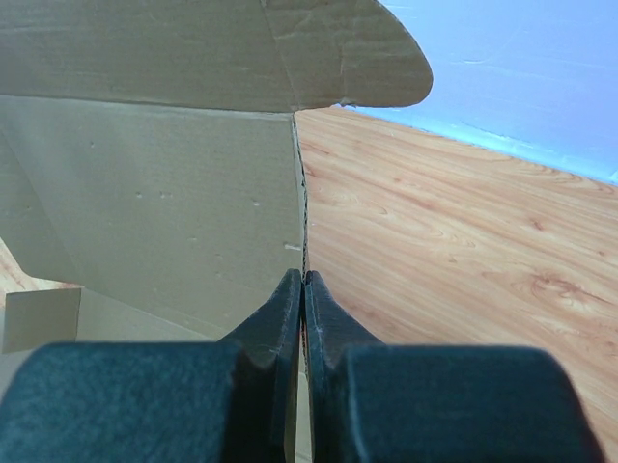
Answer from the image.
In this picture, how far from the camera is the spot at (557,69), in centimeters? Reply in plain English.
From where the picture was taken, the spot at (557,69) is about 36.6 centimeters away.
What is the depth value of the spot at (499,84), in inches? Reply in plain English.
The camera sees the spot at (499,84) at a depth of 16.1 inches.
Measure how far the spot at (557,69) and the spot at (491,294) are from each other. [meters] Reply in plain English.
From the spot at (557,69) to the spot at (491,294) it is 0.234 meters.
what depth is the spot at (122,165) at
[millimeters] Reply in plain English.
The depth of the spot at (122,165) is 221 millimeters.
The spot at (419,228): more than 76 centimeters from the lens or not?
No
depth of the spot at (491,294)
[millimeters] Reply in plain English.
The depth of the spot at (491,294) is 328 millimeters.
